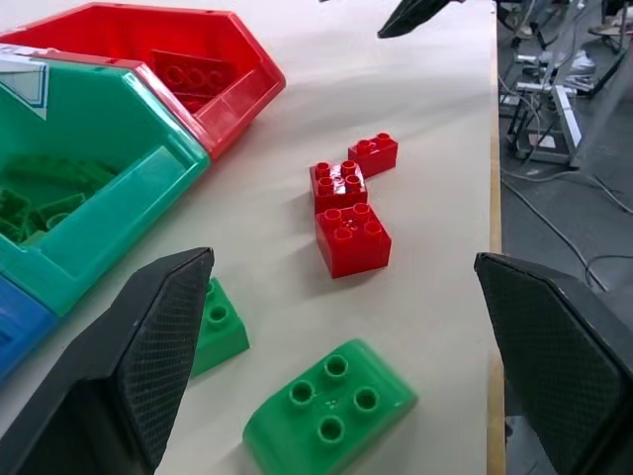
The depth of the spot at (538, 420) is 3 inches.
Seen from the camera, the spot at (305, 81) lies at a depth of 14 inches.
The spot at (275, 131) and the spot at (286, 208) differ in depth, and the closer of them is the spot at (286, 208).
Given the spot at (471, 447) and the spot at (183, 182), the farther one from the lens is the spot at (183, 182).
The depth at the spot at (70, 328) is 7 inches.
